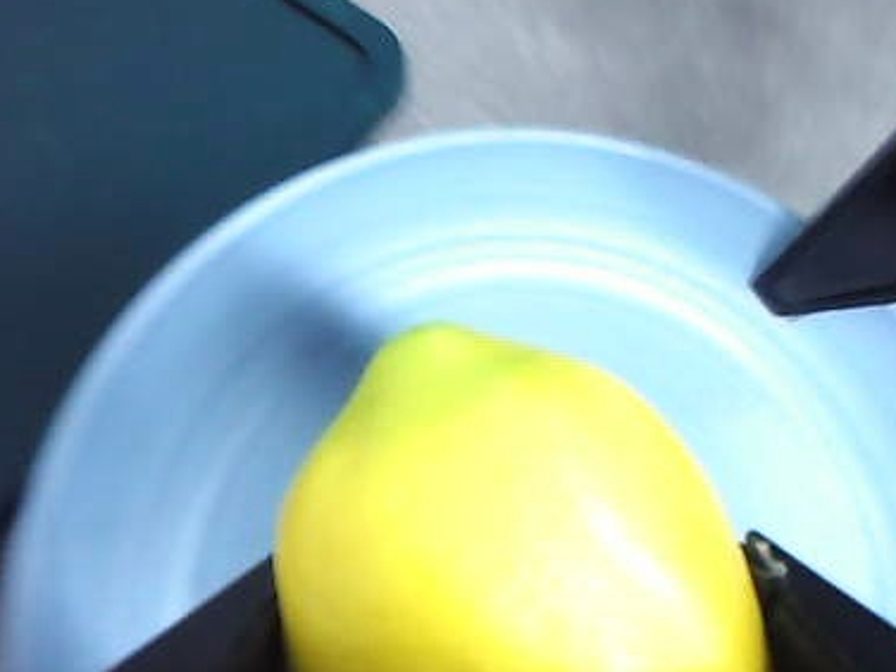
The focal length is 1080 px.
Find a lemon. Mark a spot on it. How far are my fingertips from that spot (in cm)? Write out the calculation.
Where the fingertips would meet: pixel (530, 570), depth ≈ 13.3 cm
Lemon: pixel (523, 649), depth ≈ 9.3 cm
Forward = object depth - fingertip depth = 9.3 - 13.3 = -4.0 cm
Right of the fingertips ≈ -0.1 cm
Down from the fingertips ≈ -0.1 cm
Straight-line distance = √(forward² + right² + down²) = √((-4.0)² + (-0.1)² + (-0.1)²) = 4.0 cm
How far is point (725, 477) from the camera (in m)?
0.271
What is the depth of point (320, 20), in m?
0.388
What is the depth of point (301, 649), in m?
0.106
